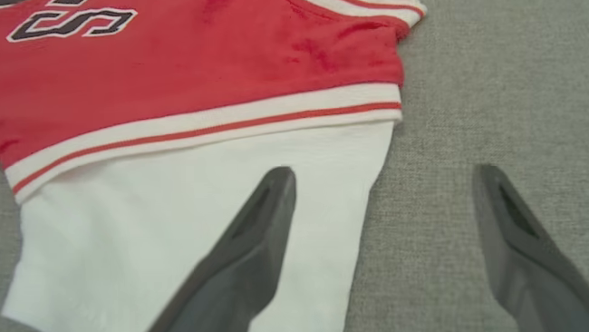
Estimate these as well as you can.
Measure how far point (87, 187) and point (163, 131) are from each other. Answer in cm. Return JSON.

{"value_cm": 3.5}

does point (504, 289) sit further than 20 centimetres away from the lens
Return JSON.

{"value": false}

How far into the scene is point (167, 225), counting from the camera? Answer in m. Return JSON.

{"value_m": 0.174}

